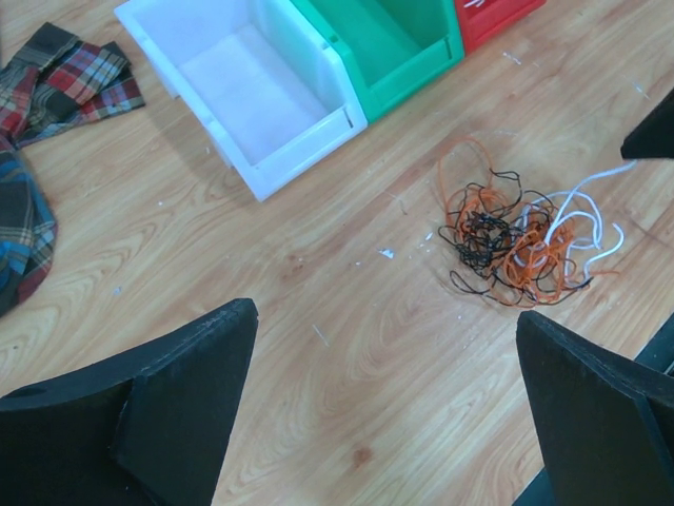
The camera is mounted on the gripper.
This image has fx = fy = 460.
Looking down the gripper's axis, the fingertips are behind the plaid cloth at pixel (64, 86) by 289 mm.
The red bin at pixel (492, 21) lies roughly 397 mm from the fingertips.
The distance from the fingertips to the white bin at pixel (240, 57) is 390 mm.
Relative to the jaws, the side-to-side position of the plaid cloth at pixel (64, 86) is 294 mm to the left.
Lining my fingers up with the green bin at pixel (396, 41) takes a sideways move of 3 mm to the right.
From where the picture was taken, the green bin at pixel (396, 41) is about 465 mm away.
